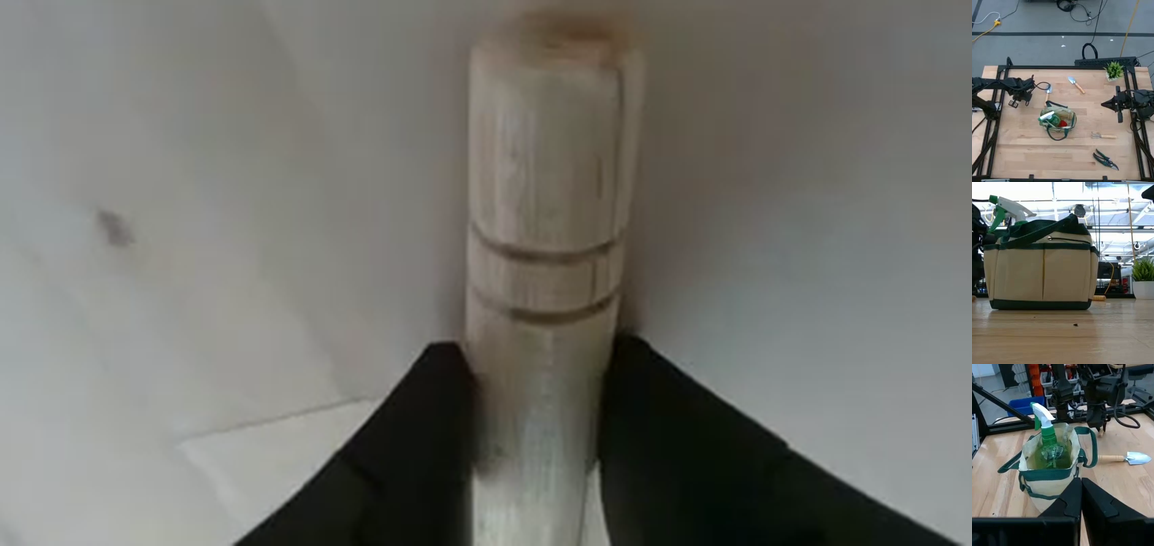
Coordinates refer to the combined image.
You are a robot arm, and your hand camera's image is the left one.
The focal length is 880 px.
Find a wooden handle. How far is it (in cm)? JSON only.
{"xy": [545, 239], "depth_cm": 8.2}
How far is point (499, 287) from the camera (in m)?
0.087
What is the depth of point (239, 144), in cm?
9.3
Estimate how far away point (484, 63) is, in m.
0.080
